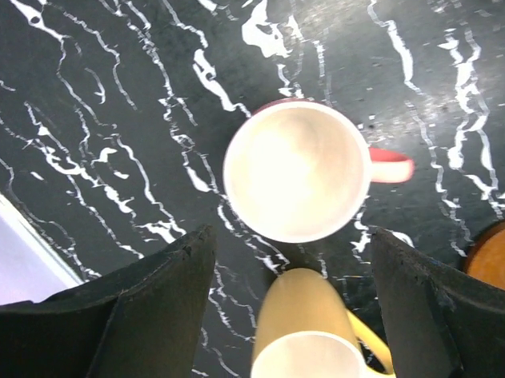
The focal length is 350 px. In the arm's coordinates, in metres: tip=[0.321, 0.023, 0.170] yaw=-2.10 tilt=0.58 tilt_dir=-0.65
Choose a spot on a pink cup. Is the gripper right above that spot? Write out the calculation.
Pink cup: pixel (278, 189)
Going straight down, the gripper lands at: (280, 157)
Offset right in the image ≈ -0.004 m
Offset up in the image ≈ -0.007 m
Image right, in the arm's axes = (cos(yaw), sin(yaw)) = (cos(-2.10), sin(-2.10)) = (-0.505, -0.863)
Image up, in the arm's axes = (-sin(yaw), cos(yaw)) = (0.863, -0.505)
Move = offset right * image right + offset up * image up = -0.004 * (-0.505, -0.863) + (-0.007) * (0.863, -0.505) = (-0.004, 0.007) m
Goal = tip + move = (0.321, 0.023) + (-0.004, 0.007) = (0.317, 0.030) m
Distance to move = sqrt((-0.004)^2 + 0.007^2) = 0.008 m
Lined up (within 0.02 m)? 0.008 < 0.02, so yes
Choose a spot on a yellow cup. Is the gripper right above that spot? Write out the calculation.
Yellow cup: pixel (309, 332)
Going straight down, the gripper lands at: (280, 157)
Offset right in the image ≈ 0.014 m
Offset up in the image ≈ -0.097 m
Image right, in the arm's axes = (cos(yaw), sin(yaw)) = (cos(-2.10), sin(-2.10)) = (-0.505, -0.863)
Image up, in the arm's axes = (-sin(yaw), cos(yaw)) = (0.863, -0.505)
Move = offset right * image right + offset up * image up = 0.014 * (-0.505, -0.863) + (-0.097) * (0.863, -0.505) = (-0.091, 0.037) m
Goal = tip + move = (0.321, 0.023) + (-0.091, 0.037) = (0.230, 0.060) m
Distance to move = sqrt((-0.091)^2 + 0.037^2) = 0.098 m
Lined up (within 0.02 m)? 0.098 >= 0.02, so no
